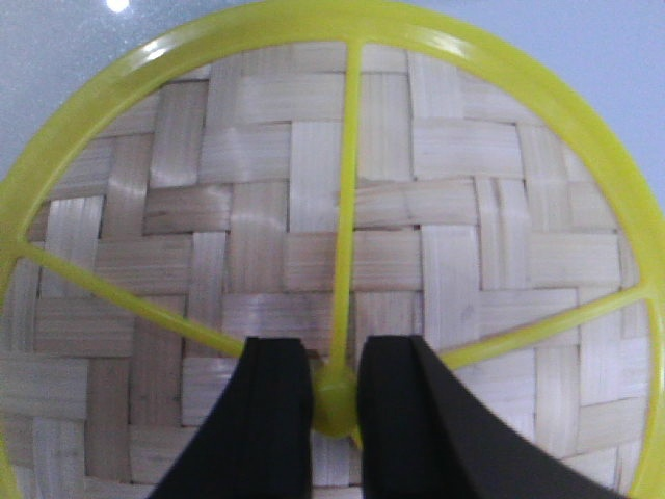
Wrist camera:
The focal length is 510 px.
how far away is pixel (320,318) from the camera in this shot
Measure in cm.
around 13.2cm
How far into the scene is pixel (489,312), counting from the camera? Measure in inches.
around 5.4in
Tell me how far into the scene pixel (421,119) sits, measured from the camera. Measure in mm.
around 145mm
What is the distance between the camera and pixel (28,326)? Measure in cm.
around 14.2cm
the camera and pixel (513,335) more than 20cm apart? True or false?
false
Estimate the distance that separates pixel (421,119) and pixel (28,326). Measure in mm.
around 124mm
